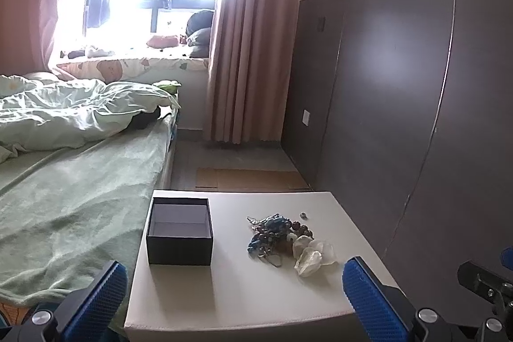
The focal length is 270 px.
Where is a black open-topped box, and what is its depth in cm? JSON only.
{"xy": [180, 235], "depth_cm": 41.4}
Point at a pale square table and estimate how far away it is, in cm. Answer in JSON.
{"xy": [249, 295], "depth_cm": 38.5}
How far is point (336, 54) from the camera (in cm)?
126.9
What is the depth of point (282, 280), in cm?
42.0
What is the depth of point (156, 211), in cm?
46.3
